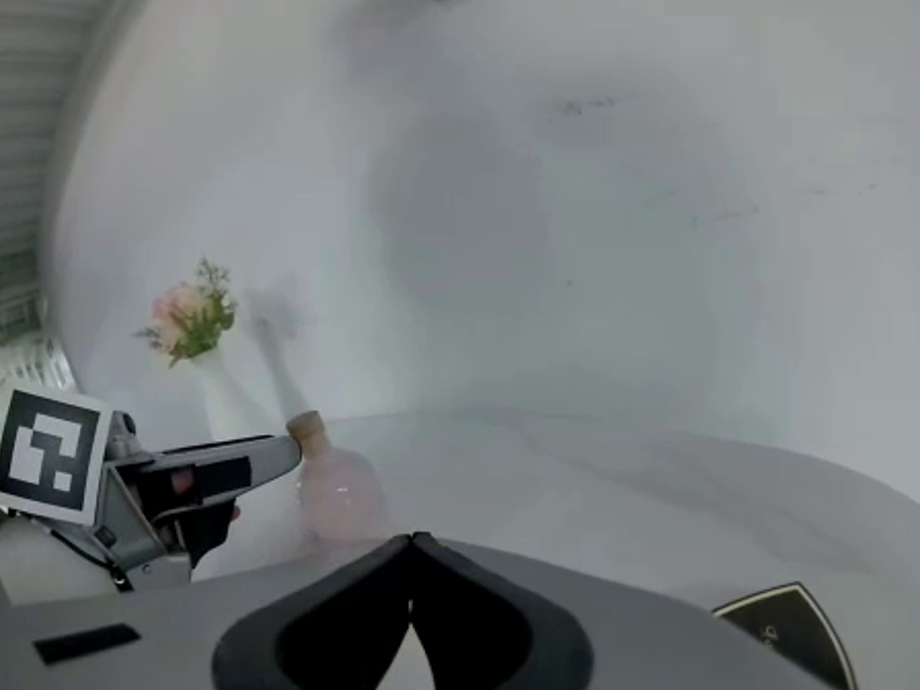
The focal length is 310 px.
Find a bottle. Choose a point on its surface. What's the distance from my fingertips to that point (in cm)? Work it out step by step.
Where the fingertips would meet: at (397, 526), depth ≈ 10.7 cm
Bottle: at (341, 495), depth ≈ 24.6 cm
Ahead = object depth - fingertip depth = 24.6 - 10.7 = 13.9 cm
Right of the fingertips ≈ -5.5 cm
Down from the fingertips ≈ 4.3 cm
Straight-line distance = √(ahead² + right² + down²) = √(13.9² + (-5.5)² + 4.3²) = 15.6 cm
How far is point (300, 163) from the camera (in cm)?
39.0
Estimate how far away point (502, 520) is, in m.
0.215
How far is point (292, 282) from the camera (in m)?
0.476
